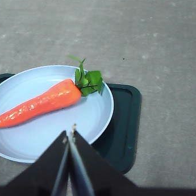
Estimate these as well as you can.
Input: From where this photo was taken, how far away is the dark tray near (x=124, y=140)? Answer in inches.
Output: 13.9 in.
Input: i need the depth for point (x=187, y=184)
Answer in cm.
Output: 31.2 cm.
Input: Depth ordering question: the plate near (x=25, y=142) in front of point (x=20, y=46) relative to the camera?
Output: Yes.
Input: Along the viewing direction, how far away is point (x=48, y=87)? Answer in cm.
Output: 42.2 cm.
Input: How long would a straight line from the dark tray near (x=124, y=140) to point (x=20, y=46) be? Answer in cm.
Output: 32.9 cm.
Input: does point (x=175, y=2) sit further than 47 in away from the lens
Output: No.
